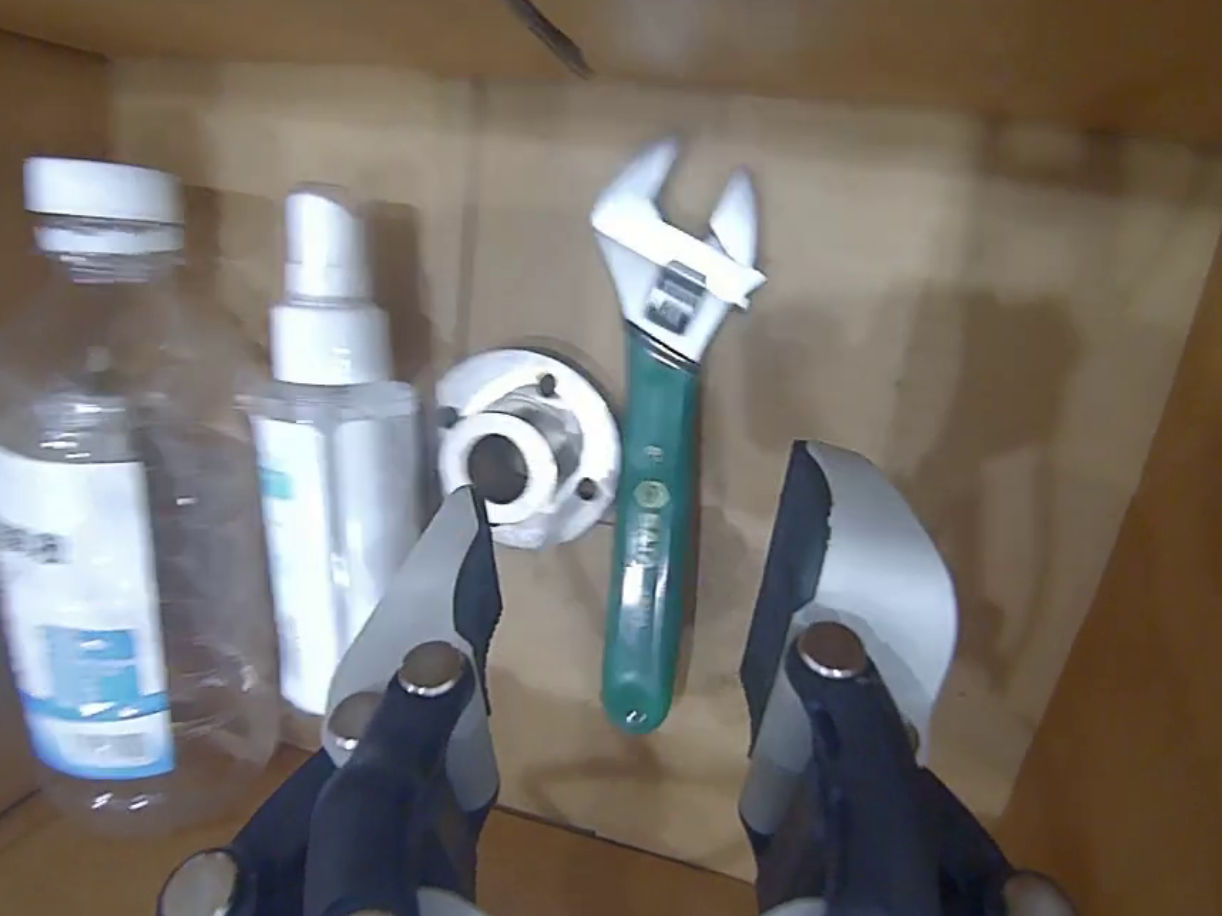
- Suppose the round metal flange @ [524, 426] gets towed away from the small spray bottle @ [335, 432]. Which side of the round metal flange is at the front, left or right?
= right
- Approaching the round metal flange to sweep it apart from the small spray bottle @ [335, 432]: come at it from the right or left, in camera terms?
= left
